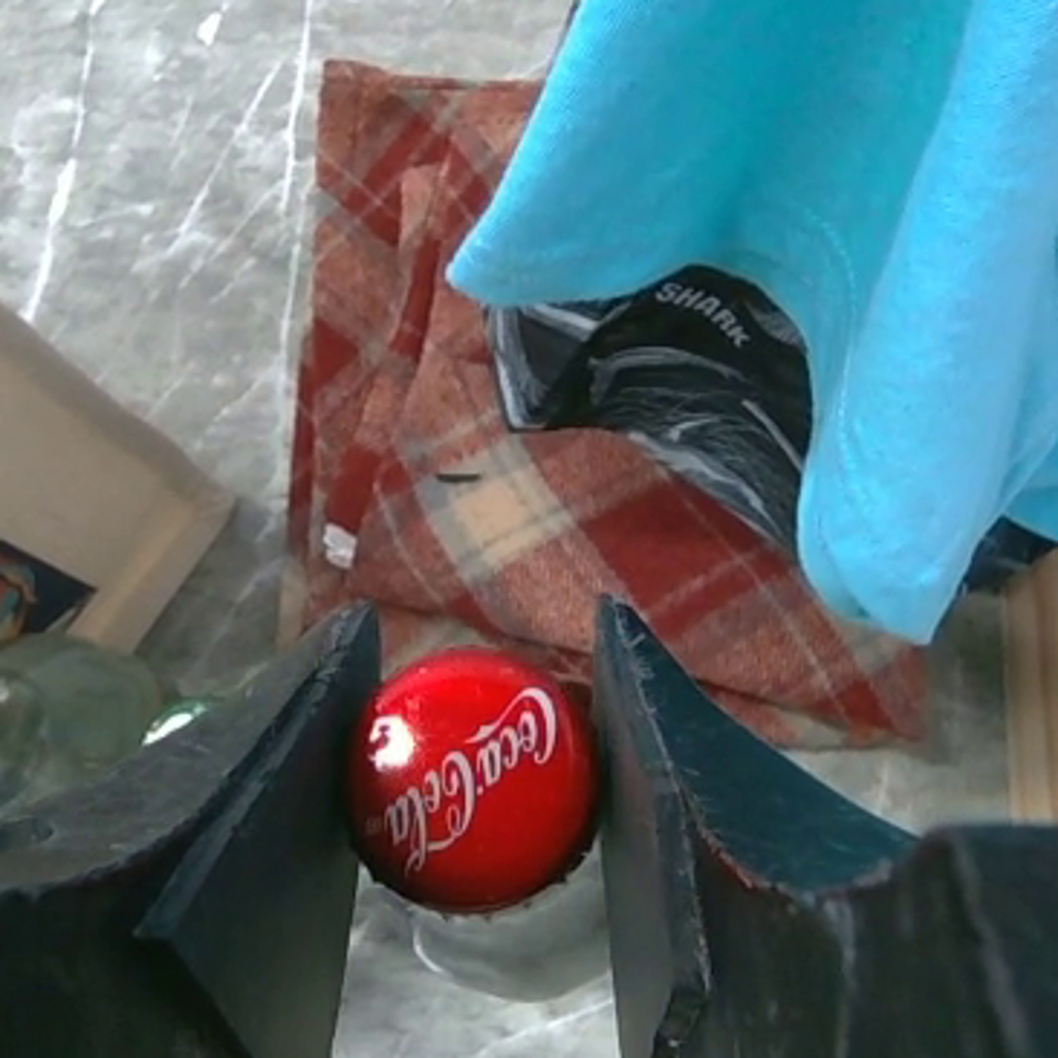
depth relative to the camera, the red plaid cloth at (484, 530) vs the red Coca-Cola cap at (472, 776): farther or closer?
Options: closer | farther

farther

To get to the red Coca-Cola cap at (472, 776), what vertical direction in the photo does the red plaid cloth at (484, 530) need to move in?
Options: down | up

down

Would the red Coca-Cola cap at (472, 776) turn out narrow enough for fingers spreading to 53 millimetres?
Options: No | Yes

Yes

